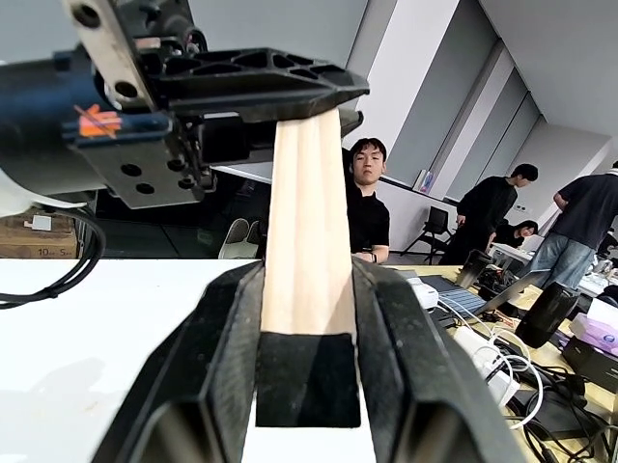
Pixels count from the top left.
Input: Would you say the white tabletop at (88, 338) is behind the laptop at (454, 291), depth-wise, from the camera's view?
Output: nope
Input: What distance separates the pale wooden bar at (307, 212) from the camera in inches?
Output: 4.1 inches
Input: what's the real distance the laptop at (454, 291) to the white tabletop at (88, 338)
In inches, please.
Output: 43.1 inches
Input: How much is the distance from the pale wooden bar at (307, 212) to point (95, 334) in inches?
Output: 16.4 inches
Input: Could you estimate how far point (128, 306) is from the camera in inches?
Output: 17.8 inches
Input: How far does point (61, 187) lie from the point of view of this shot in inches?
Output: 5.4 inches
